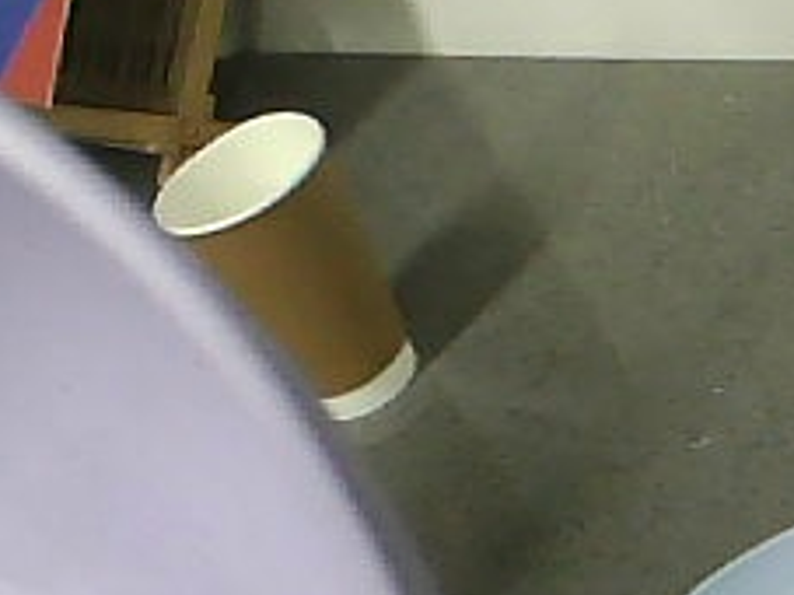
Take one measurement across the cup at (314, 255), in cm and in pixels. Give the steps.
Actual size ≈ 14.4 cm
Edges: (211, 144), (415, 365)
Size in the image = √((415 - 211)² + (365 - 144)²) = 301 px
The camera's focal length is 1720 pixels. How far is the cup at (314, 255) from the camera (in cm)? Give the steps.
Distance from the camera = focal length · actual size / size in the image = 1720 · 14.4 / 301 = 82.3 cm
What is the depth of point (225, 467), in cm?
13.3
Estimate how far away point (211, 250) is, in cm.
74.7
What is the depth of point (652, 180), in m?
0.888
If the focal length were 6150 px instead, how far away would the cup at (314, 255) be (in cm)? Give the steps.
Distance from the camera = focal length · actual size / size in the image = 6150 · 14.4 / 301 = 294.2 cm
